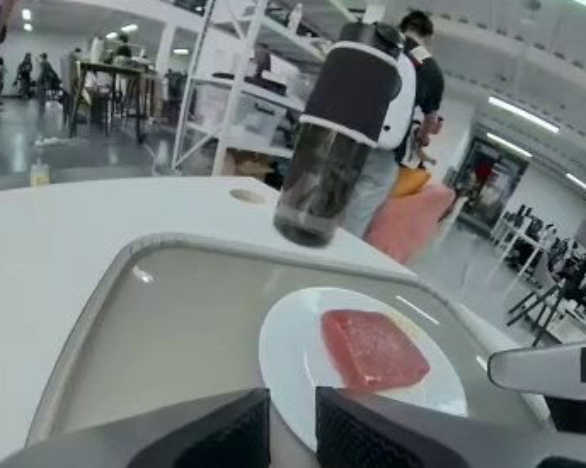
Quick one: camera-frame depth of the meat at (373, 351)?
14.7 centimetres
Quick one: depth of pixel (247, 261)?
23.2 centimetres
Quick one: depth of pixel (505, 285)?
309.7 centimetres
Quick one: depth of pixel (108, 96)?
226.3 centimetres
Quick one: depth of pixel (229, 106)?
146.2 centimetres
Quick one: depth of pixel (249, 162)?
189.8 centimetres
